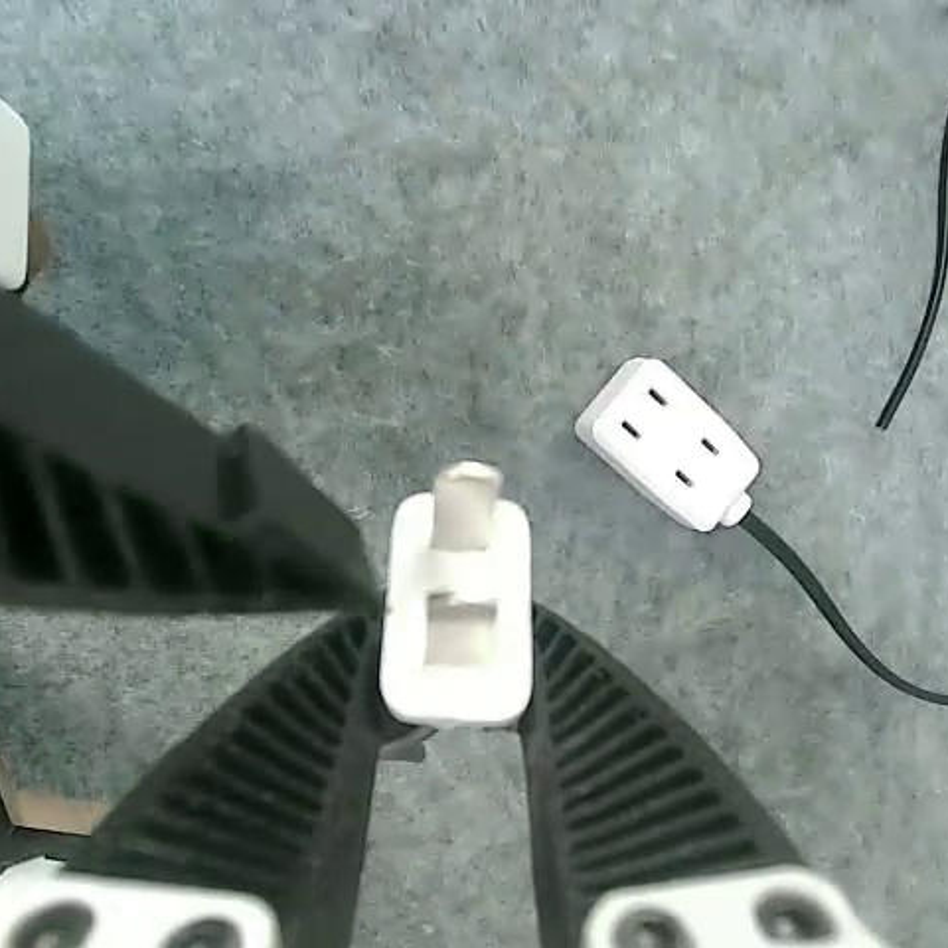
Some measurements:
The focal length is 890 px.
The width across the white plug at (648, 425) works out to 1.2 in.
